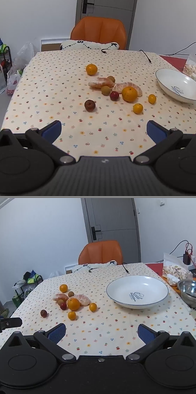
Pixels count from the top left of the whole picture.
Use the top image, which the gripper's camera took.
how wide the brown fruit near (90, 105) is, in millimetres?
It measures about 26 mm.
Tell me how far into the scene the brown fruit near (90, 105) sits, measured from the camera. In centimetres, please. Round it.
Maybe 29 cm.
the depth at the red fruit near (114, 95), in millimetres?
Depth: 332 mm.
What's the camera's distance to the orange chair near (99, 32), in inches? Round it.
Approximately 41 in.
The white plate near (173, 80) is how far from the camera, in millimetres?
Looks like 464 mm.
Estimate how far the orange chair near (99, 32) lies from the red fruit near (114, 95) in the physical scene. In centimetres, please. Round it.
Somewhere around 89 cm.
